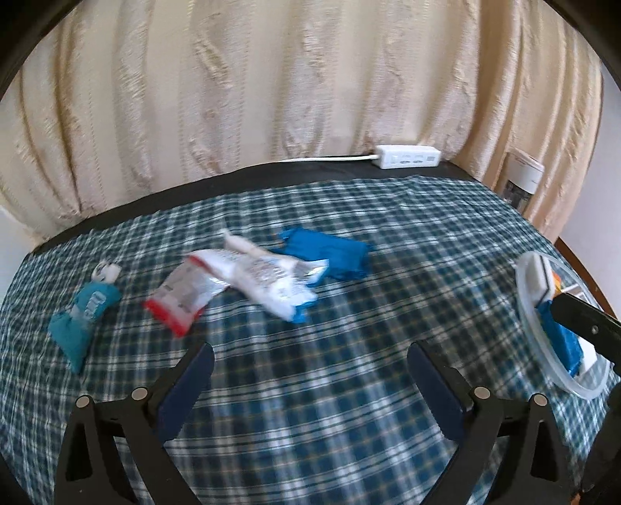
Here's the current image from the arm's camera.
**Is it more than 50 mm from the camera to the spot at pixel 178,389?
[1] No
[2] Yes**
[2] Yes

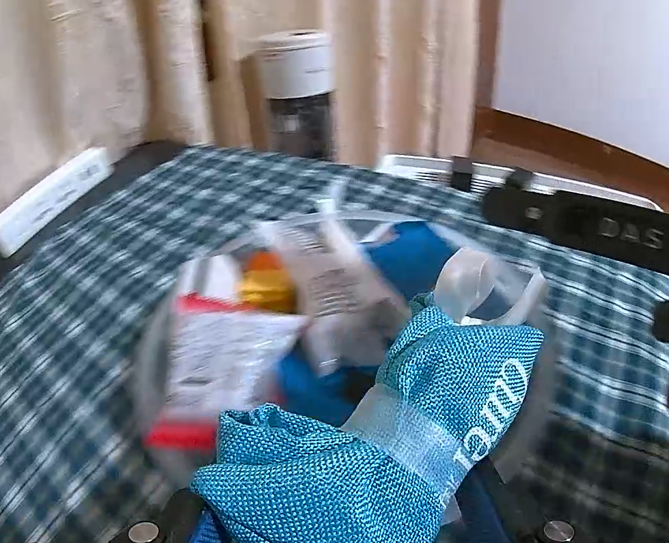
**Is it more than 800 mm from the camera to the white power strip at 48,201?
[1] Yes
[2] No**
[2] No

